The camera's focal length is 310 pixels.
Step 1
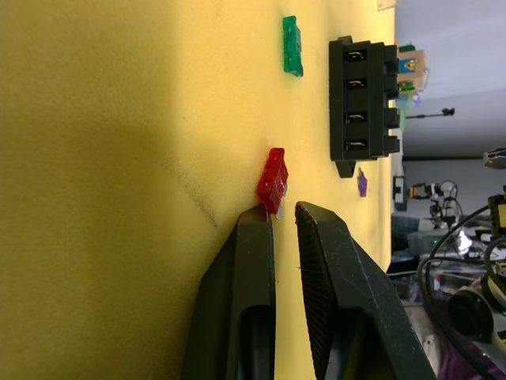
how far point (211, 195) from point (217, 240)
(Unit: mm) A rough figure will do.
12 mm
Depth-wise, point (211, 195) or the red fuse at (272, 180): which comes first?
Point (211, 195)
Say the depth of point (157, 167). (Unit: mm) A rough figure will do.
66 mm
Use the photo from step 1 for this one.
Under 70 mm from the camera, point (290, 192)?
No
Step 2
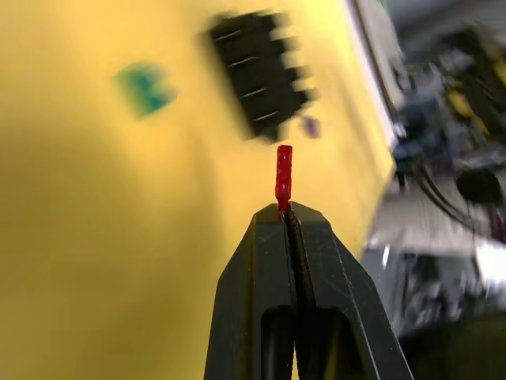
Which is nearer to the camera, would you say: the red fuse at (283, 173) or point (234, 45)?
The red fuse at (283, 173)
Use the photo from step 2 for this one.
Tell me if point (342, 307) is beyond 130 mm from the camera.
No
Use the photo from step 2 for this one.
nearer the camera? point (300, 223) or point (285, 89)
Point (300, 223)
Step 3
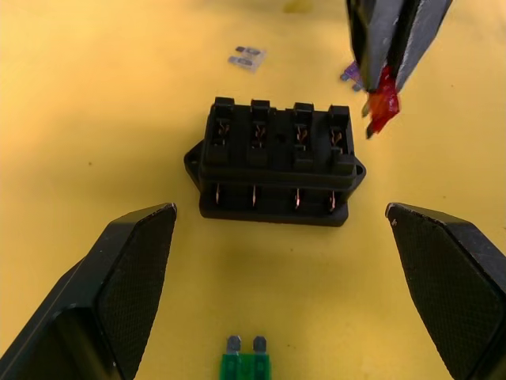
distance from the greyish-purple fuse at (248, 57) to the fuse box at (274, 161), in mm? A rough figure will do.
91 mm
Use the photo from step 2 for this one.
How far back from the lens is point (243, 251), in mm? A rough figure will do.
73 mm
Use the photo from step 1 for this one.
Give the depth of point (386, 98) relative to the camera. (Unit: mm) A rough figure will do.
182 mm
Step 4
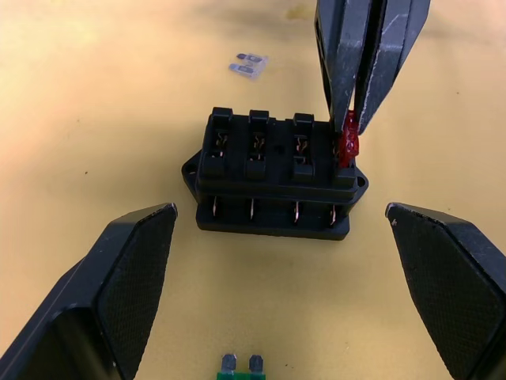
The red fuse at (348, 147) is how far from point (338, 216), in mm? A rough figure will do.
34 mm
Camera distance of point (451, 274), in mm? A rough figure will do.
70 mm
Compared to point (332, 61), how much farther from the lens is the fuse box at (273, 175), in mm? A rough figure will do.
26 mm
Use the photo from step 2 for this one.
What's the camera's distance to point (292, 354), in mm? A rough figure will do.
61 mm
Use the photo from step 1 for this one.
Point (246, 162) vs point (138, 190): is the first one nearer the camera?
No
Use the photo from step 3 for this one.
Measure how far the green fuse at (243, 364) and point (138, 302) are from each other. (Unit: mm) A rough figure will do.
54 mm
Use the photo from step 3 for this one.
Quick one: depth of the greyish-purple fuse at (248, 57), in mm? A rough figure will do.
185 mm
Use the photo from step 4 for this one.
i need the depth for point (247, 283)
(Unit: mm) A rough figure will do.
131 mm
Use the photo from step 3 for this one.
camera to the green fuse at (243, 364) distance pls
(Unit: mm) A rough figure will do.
105 mm
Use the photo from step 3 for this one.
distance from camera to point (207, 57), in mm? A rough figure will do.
183 mm
